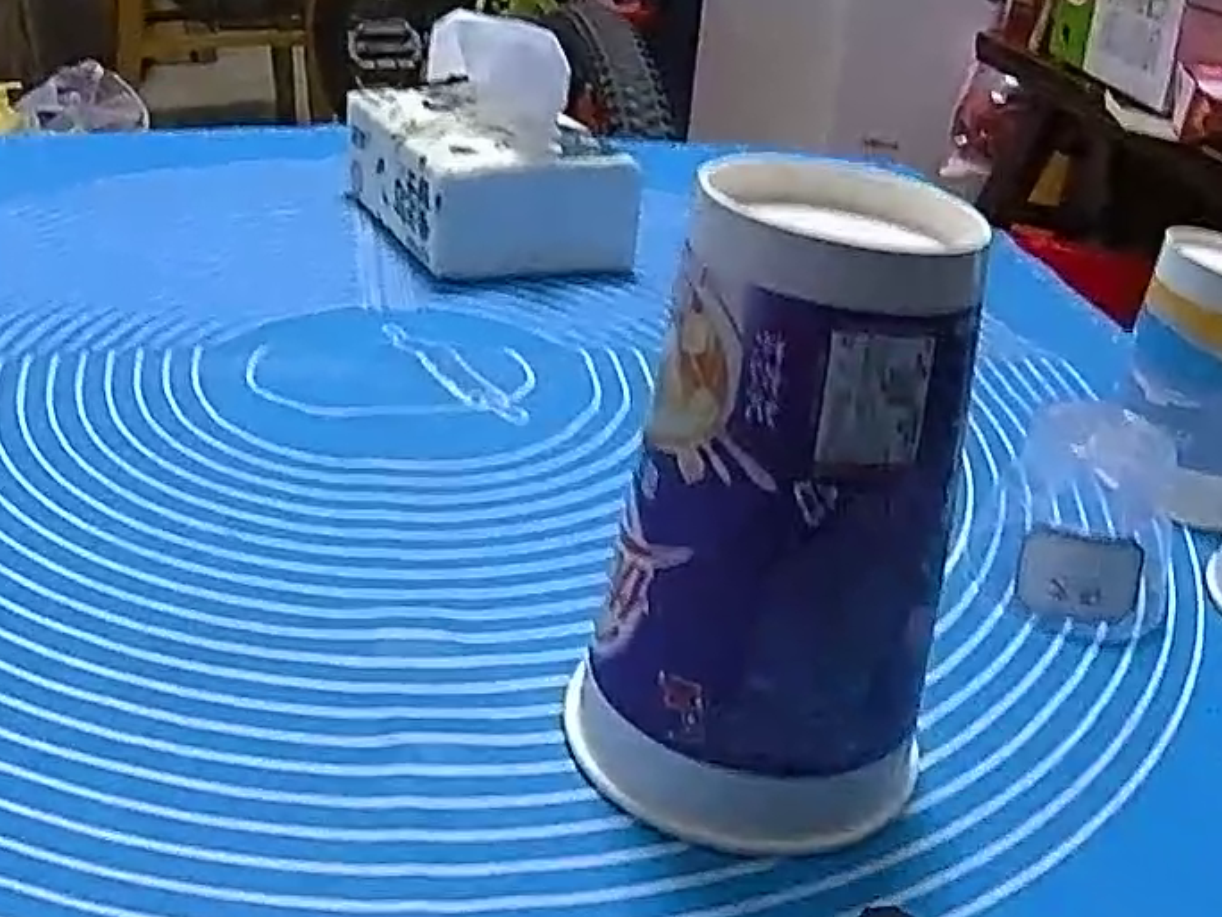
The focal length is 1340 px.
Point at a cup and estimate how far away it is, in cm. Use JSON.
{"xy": [747, 681], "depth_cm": 25.2}
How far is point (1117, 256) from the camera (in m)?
1.14
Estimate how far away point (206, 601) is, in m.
0.34
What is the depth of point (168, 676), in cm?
31.2
